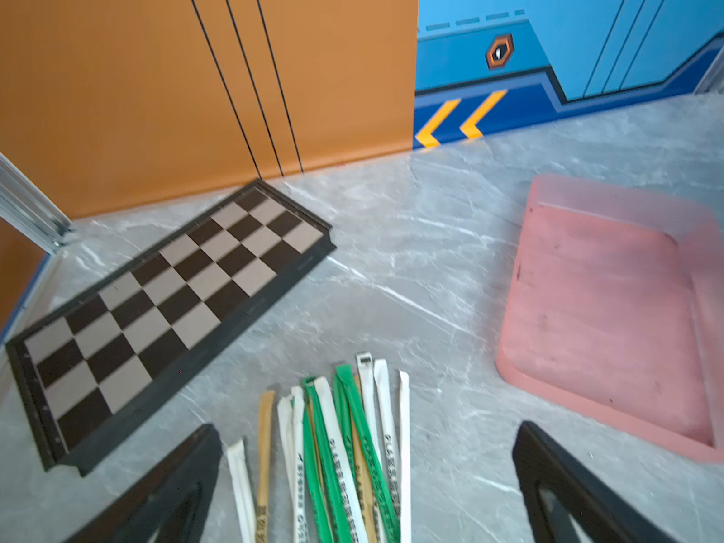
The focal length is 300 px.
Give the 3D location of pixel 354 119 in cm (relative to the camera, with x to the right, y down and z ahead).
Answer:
(-1.1, -23.2, 49.4)

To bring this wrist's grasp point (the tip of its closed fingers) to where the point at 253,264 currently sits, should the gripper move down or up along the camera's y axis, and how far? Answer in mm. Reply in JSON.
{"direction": "up", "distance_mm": 56}

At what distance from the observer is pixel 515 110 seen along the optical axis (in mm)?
530

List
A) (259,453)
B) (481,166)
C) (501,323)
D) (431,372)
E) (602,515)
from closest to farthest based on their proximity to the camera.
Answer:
(602,515) < (259,453) < (431,372) < (501,323) < (481,166)

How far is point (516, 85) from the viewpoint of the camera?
49.9cm

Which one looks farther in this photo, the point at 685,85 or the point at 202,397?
the point at 685,85

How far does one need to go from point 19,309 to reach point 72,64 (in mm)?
303

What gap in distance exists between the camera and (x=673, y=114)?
0.540 meters

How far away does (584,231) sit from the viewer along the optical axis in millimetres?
386

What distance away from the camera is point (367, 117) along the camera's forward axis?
49.4cm

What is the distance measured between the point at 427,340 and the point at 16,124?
0.590 metres

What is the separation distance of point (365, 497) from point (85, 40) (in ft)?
1.807

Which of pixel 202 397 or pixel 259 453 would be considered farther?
pixel 202 397

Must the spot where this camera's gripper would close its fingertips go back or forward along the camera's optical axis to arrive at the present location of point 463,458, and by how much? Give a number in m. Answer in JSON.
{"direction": "forward", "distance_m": 0.156}

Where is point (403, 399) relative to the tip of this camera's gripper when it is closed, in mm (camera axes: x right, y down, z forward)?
(36, 62, 186)

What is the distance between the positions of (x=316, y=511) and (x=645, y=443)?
0.270 metres

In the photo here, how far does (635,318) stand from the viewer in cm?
30.8

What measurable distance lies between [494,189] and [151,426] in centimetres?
49.8

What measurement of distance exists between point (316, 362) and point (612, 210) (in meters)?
0.427

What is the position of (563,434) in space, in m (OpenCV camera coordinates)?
(0.170, 0.128, 0.252)

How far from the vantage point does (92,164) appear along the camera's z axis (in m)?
0.467

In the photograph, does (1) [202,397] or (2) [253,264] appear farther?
(2) [253,264]

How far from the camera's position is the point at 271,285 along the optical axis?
1.116ft

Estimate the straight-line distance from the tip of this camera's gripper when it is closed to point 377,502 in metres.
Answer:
0.186

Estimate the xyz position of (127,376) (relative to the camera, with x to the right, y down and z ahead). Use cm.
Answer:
(-21.3, 8.9, 28.4)

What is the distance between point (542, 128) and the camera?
544 mm

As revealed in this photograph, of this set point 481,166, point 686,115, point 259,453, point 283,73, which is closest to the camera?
point 259,453
